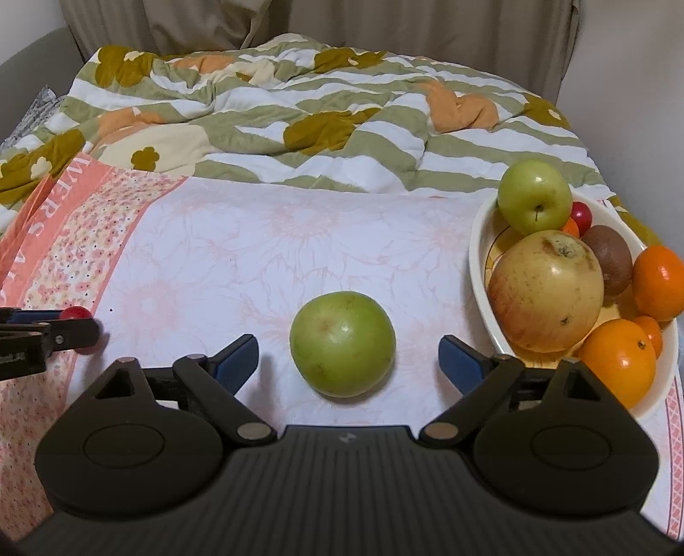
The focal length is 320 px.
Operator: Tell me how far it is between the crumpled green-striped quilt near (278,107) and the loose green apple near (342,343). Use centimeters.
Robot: ~65.6 cm
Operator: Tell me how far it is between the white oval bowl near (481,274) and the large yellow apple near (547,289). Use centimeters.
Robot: ~4.2 cm
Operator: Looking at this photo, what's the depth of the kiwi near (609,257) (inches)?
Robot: 6.7 in from the camera.
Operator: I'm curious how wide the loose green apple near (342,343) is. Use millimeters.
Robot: It's about 50 mm across.
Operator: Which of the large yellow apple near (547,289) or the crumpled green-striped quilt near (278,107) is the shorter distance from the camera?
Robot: Closer: the large yellow apple
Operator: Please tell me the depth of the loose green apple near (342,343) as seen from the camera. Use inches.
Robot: Close to 5.4 in.
